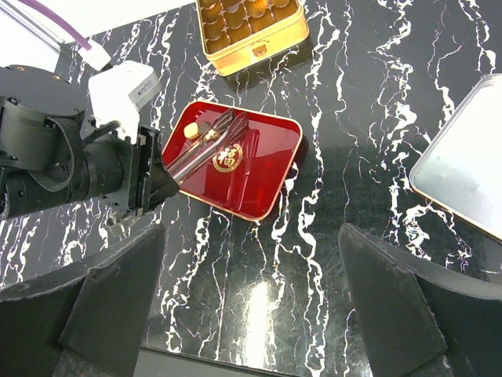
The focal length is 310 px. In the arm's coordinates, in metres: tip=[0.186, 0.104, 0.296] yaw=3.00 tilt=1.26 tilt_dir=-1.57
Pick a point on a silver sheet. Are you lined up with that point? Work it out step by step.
Silver sheet: at (463, 169)
Going straight down, the gripper lands at: (340, 277)
Error right in the picture: about 0.162 m
Error up in the picture: about 0.122 m
Picture right, in the arm's axes = (cos(yaw), sin(yaw)) = (cos(3.00), sin(3.00)) = (-0.990, 0.141)
Picture up, in the arm's axes = (-sin(yaw), cos(yaw)) = (-0.141, -0.990)
Move = error right * picture right + error up * picture up = 0.162 * (-0.990, 0.141) + 0.122 * (-0.141, -0.990) = (-0.178, -0.098) m
Goal = tip + move = (0.186, 0.104) + (-0.178, -0.098) = (0.008, 0.006) m
Length of the move = sqrt((-0.178)^2 + (-0.098)^2) = 0.203 m
Lined up (within 0.02 m)? 0.203 >= 0.02, so no
